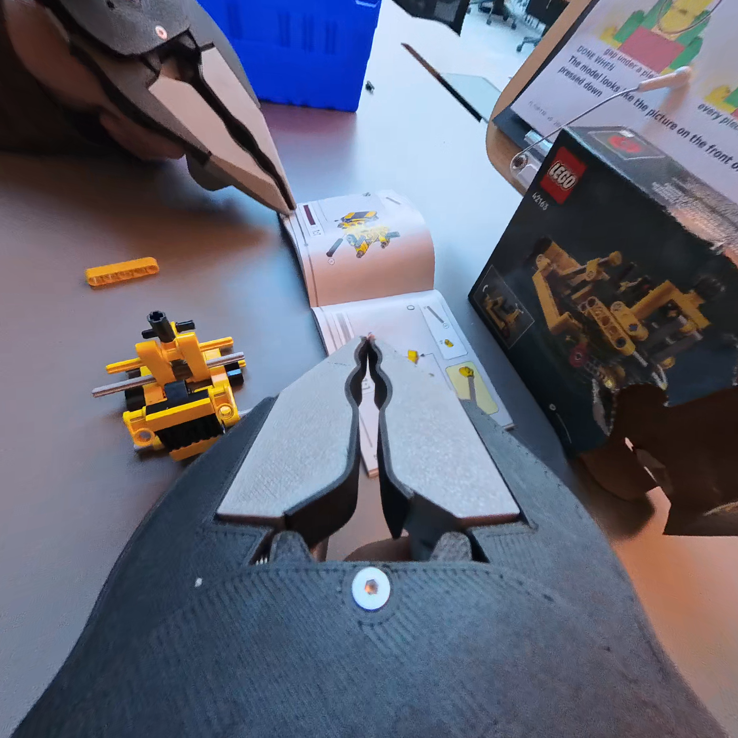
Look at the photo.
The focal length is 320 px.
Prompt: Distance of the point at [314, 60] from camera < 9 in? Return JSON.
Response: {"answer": false}

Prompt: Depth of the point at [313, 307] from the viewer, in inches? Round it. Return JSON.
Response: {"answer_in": 9}

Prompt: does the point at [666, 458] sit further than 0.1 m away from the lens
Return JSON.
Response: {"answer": true}

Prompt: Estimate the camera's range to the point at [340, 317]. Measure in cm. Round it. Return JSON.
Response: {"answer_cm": 22}

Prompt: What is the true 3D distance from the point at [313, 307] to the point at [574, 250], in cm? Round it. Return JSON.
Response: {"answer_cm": 16}

